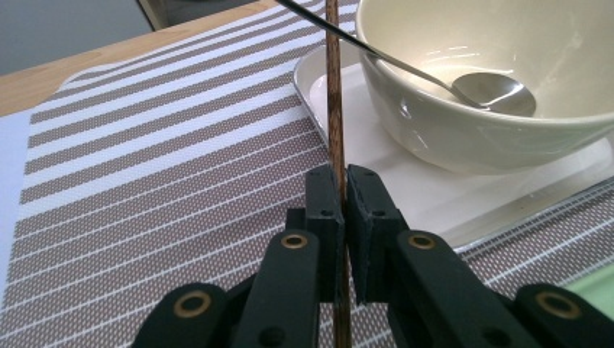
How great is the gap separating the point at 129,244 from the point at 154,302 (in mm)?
36

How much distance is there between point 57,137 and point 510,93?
0.936ft

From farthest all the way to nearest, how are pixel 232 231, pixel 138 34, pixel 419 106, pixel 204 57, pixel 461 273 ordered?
pixel 138 34, pixel 204 57, pixel 232 231, pixel 419 106, pixel 461 273

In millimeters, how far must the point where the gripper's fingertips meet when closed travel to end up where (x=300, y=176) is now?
64

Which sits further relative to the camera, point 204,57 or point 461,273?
point 204,57

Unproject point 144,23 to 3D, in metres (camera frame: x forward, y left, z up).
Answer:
(1.120, 0.588, 0.539)

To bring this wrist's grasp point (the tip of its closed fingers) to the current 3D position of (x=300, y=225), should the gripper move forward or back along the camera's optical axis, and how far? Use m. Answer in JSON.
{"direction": "back", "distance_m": 0.032}

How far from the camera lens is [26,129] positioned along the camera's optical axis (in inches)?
8.59

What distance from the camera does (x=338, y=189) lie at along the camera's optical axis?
0.094 m

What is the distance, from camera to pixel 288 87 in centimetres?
21.6

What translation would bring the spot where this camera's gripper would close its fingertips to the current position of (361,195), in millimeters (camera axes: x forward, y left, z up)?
(-27, -5, 2)

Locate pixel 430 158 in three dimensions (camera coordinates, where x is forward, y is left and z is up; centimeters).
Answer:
(14.6, -5.7, 0.7)

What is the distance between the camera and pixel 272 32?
25.4 centimetres

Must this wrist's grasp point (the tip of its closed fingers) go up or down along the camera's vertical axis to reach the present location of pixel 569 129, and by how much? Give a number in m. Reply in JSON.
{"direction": "up", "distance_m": 0.022}

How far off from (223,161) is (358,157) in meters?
0.079

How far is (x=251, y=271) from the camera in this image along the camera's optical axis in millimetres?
148

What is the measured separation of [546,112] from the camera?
163 millimetres

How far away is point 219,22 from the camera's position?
29.3cm

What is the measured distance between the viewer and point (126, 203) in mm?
176

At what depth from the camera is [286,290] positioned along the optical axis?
0.186 feet

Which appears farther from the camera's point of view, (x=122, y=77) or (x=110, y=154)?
(x=122, y=77)

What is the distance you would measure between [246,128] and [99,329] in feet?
0.419

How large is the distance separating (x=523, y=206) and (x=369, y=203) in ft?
0.374

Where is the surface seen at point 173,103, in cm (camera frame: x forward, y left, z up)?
(21.9, 9.4, 4.9)

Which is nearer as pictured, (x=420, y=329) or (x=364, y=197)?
(x=420, y=329)

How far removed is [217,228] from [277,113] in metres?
0.083

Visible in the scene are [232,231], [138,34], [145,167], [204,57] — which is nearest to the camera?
[232,231]
